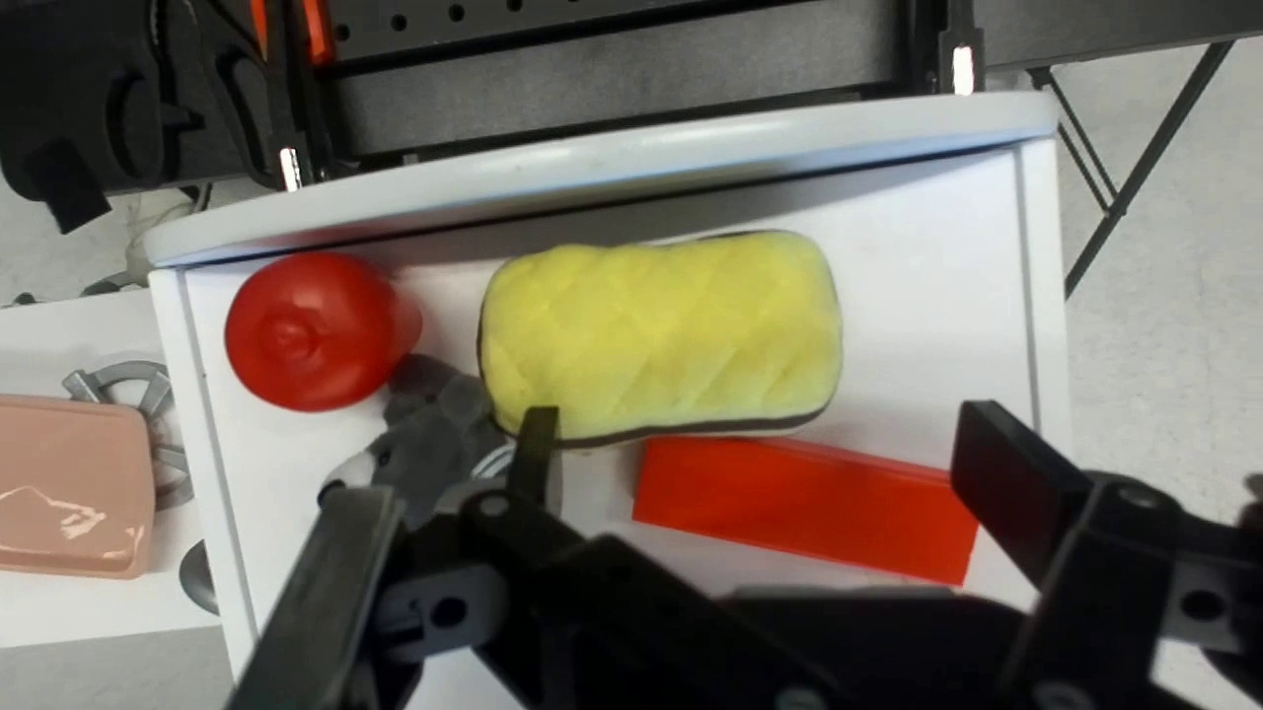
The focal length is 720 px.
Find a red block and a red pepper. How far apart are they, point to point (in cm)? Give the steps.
Red block: at (803, 508), depth ≈ 19.7 cm
Red pepper: at (305, 329), depth ≈ 16.7 cm
Offset in the image plane ≈ 13.1 cm
Depth offset = 19.7 − 16.7 = 3.0 cm
Distance = √(offset in the image plane² + depth offset²) = √(13.1² + 3.0²) = 13.4 cm
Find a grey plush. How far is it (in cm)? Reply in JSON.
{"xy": [429, 433], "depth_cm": 16.6}
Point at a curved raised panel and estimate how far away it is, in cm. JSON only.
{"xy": [612, 177], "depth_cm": 15.5}
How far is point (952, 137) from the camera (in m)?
0.172
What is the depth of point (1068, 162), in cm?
98.8
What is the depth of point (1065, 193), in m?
0.999
